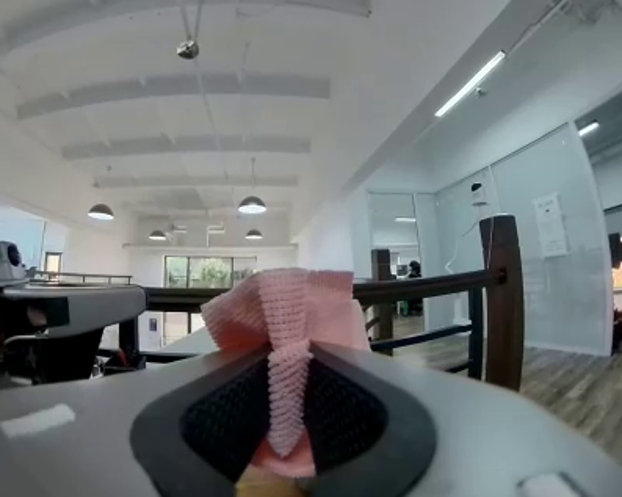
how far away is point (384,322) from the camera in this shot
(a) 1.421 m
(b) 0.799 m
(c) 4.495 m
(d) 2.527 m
(d) 2.527 m
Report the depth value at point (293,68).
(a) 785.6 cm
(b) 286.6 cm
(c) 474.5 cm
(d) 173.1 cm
(b) 286.6 cm
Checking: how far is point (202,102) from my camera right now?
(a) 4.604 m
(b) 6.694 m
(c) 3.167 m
(c) 3.167 m
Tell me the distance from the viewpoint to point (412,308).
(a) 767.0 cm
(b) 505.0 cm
(b) 505.0 cm
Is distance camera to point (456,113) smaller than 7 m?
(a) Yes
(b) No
(a) Yes
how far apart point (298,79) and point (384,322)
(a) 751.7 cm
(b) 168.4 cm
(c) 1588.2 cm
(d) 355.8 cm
(d) 355.8 cm
